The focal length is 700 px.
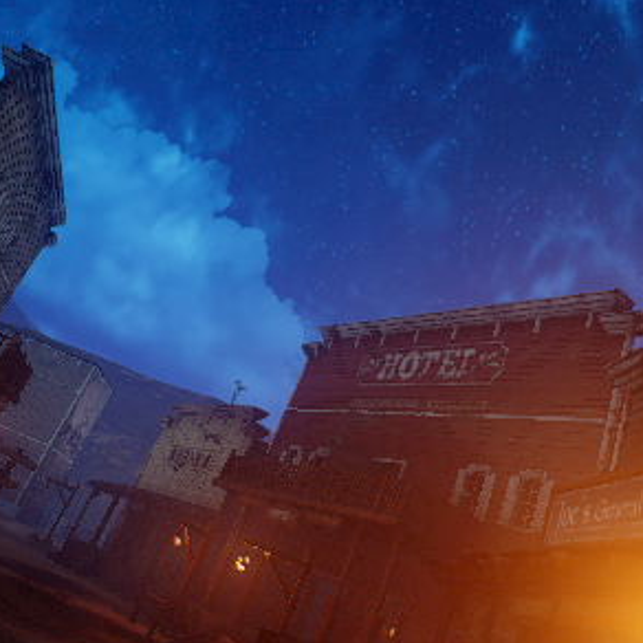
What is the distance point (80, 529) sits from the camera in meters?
56.0

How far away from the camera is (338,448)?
27.0 metres

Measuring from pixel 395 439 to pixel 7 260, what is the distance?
16866mm

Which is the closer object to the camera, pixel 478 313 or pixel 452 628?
pixel 452 628

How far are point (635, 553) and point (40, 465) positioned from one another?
4890 cm

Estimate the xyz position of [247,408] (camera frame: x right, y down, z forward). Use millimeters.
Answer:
(-3263, 3885, 33223)

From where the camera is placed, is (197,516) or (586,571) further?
(197,516)

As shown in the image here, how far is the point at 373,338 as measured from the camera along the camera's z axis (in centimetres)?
2901

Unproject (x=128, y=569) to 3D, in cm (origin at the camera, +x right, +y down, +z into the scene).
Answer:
(-768, 992, 3025)

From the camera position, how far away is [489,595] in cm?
1100

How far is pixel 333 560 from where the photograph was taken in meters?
24.0

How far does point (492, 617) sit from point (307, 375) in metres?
21.0

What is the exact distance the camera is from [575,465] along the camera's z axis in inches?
726

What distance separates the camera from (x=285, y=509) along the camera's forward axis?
21671 mm

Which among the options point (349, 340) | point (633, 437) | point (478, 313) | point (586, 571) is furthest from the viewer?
point (349, 340)

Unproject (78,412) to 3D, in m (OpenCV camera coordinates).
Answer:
(-17.36, 6.38, 53.07)

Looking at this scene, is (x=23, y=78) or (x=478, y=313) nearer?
(x=23, y=78)

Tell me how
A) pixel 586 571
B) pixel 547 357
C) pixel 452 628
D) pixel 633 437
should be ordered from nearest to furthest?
1. pixel 586 571
2. pixel 633 437
3. pixel 452 628
4. pixel 547 357

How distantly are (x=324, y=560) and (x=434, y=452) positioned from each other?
5326 mm

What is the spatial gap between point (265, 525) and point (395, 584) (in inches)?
314

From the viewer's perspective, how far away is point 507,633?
1764 cm

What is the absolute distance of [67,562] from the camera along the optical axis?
32.1 meters

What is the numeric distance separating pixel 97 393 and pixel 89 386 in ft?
10.3
